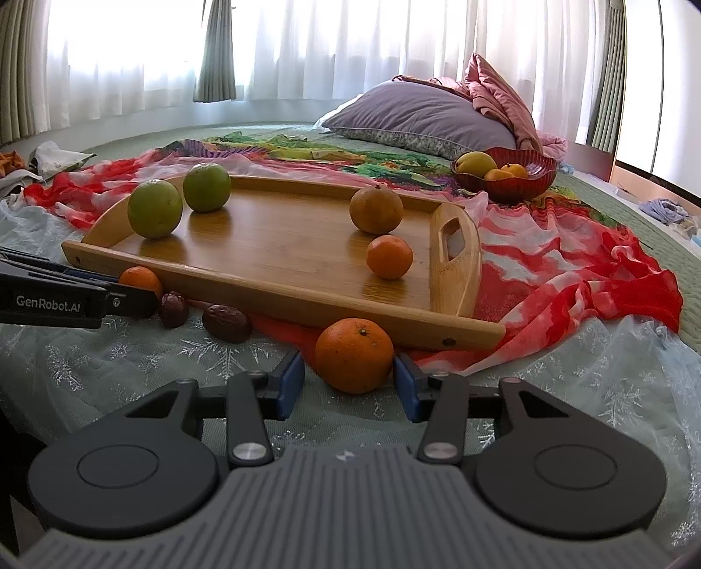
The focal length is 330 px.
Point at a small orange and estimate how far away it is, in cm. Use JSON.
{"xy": [390, 258], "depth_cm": 23.3}
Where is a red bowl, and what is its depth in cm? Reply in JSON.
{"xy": [512, 190], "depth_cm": 49.5}
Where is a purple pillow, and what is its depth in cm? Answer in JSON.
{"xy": [417, 117], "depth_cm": 93.0}
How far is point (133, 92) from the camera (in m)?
1.090
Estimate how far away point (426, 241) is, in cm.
31.3
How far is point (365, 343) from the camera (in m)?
0.136
